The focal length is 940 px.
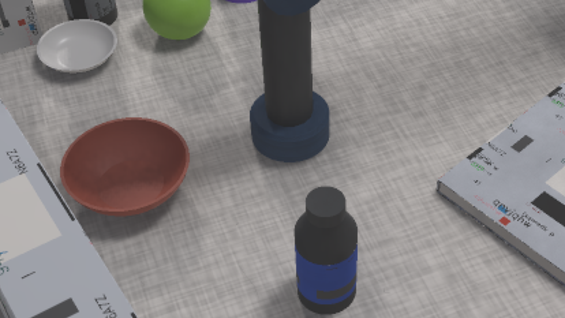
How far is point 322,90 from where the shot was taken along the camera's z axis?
3.087ft

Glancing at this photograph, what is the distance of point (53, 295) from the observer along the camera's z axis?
0.549 metres

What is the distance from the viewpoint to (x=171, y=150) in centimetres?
86.9

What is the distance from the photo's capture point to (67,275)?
1.830 ft

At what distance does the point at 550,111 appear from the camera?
884 millimetres

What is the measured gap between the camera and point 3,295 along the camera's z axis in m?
0.551

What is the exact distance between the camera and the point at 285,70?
31.83 inches

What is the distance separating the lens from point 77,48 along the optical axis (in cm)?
99.2
